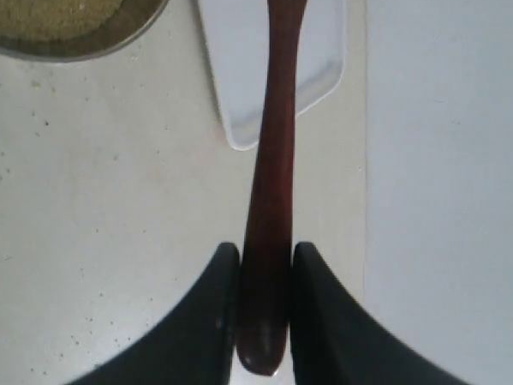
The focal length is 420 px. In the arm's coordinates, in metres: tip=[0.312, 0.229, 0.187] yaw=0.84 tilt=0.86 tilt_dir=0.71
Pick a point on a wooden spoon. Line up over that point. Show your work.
Wooden spoon: at (263, 311)
Where the gripper would land: left of the image
Error right in the image ≈ -0.014 m (measured parallel to the ground, though from here the point appears right of the landing spot)
Error up in the image ≈ 0.004 m
Image right, in the arm's axes = (cos(yaw), sin(yaw)) = (cos(0.84), sin(0.84)) = (0.667, 0.745)
Image up, in the arm's axes = (-sin(yaw), cos(yaw)) = (-0.745, 0.667)
Move = error right × image right + error up × image up = -0.014 × (0.667, 0.745) + 0.004 × (-0.745, 0.667) = (-0.012, -0.008) m
New position = tip + move = (0.312, 0.229) + (-0.012, -0.008) = (0.300, 0.221) m
Length of the move = √((-0.012)² + (-0.008)²) = 0.014 m
Lined up before the move (within 0.02 m)? 0.014 < 0.02, so yes
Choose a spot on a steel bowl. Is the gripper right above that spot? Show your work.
Steel bowl: at (145, 3)
Where the gripper would land: left of the image
Error right in the image ≈ 0.069 m
Error up in the image ≈ 0.055 m
Image right, in the arm's axes = (cos(yaw), sin(yaw)) = (cos(0.84), sin(0.84)) = (0.667, 0.745)
Image up, in the arm's axes = (-sin(yaw), cos(yaw)) = (-0.745, 0.667)
Move = error right × image right + error up × image up = 0.069 × (0.667, 0.745) + 0.055 × (-0.745, 0.667) = (0.005, 0.088) m
New position = tip + move = (0.312, 0.229) + (0.005, 0.088) = (0.317, 0.317) m
Length of the move = √(0.005² + 0.088²) = 0.088 m
Lined up (within 0.02 m)? 0.088 ≥ 0.02, so no
